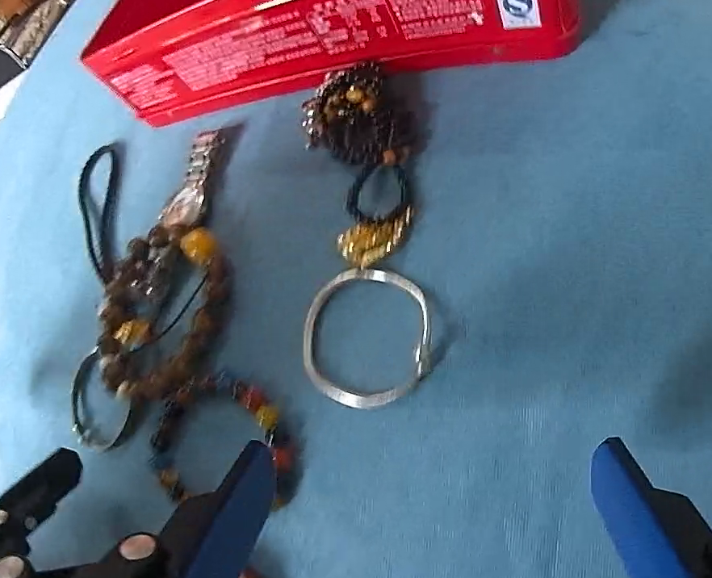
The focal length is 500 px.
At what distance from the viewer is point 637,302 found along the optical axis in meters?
0.13

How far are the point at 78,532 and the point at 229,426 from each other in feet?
0.35

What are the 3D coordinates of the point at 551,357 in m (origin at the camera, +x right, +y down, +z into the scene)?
(0.057, 0.020, 0.135)

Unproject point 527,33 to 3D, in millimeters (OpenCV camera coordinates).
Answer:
(63, -100, 165)

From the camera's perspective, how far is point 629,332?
0.13 meters

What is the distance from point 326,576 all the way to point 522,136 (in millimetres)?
165

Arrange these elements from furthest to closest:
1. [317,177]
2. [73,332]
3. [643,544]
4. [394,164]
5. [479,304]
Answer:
[73,332] > [317,177] > [394,164] > [479,304] > [643,544]

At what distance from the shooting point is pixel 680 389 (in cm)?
11.6

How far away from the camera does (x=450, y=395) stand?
0.472ft

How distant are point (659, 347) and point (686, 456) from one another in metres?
0.03

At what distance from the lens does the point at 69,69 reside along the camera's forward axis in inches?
15.60

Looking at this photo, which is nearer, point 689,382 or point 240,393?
point 689,382

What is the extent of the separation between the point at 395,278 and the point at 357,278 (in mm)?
14

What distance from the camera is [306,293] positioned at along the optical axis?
0.18 metres

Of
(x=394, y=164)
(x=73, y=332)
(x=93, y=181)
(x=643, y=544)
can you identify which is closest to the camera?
(x=643, y=544)

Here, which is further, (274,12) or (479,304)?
(274,12)

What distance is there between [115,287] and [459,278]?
0.15 metres

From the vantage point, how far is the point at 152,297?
206 millimetres

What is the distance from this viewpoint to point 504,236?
0.15 m

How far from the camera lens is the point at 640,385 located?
121 millimetres

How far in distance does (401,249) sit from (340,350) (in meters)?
0.04

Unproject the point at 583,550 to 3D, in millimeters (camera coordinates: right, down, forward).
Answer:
(60, 72, 111)

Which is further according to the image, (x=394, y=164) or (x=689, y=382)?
(x=394, y=164)
